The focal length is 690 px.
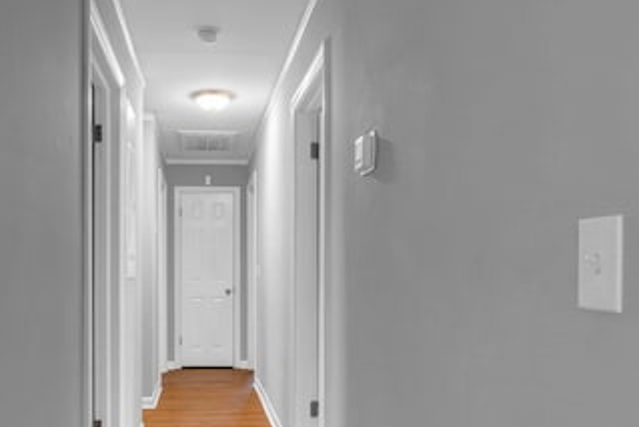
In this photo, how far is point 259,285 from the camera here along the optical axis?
6.07 metres

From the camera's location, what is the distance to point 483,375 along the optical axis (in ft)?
4.08

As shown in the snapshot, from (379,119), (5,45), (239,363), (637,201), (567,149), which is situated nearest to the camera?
(637,201)

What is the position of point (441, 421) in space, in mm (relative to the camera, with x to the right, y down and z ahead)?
(255, 441, 1441)

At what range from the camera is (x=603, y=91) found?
916 millimetres

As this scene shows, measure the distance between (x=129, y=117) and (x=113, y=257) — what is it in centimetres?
112

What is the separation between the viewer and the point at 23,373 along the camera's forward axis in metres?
1.44

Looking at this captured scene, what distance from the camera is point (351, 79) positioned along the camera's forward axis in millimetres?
2413

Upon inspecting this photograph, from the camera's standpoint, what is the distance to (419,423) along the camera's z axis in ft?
5.20

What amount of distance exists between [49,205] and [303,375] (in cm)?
212

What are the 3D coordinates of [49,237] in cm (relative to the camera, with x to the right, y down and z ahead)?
(-70, 6, 173)

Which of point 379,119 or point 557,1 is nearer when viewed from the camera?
point 557,1

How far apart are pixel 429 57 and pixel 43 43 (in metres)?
0.93

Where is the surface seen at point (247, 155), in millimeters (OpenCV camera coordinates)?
(-776, -596, 7322)

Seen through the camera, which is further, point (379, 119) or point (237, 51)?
point (237, 51)

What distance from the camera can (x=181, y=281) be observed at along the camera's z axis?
759 centimetres

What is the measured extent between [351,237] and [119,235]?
1.39m

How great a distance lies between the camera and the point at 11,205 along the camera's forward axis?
1.39 m

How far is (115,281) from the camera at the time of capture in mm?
3109

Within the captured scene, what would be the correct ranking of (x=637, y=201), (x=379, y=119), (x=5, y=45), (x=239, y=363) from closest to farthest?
1. (x=637, y=201)
2. (x=5, y=45)
3. (x=379, y=119)
4. (x=239, y=363)

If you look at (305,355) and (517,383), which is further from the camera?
(305,355)

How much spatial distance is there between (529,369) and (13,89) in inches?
44.7

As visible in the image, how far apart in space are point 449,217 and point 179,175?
648cm
